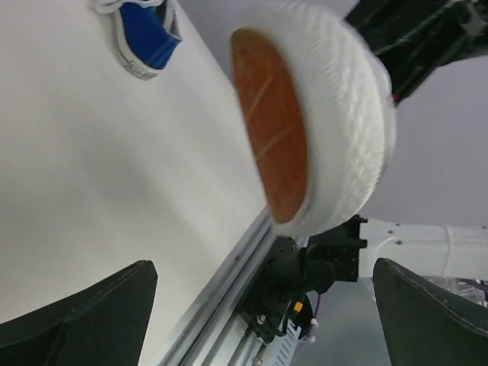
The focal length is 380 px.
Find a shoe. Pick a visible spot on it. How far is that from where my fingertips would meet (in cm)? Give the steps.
Where the fingertips would meet: pixel (262, 269), depth ≈ 14.9 cm
Shoe: pixel (148, 37), depth ≈ 47.3 cm
Forward = object depth - fingertip depth = 47.3 - 14.9 = 32.4 cm
Right of the fingertips ≈ -14.1 cm
Down from the fingertips ≈ -24.9 cm
Total distance = √(forward² + right² + down²) = √(32.4² + (-14.1)² + (-24.9)²) = 43.2 cm
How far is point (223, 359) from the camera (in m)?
0.437
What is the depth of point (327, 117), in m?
0.182
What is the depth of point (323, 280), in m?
0.480
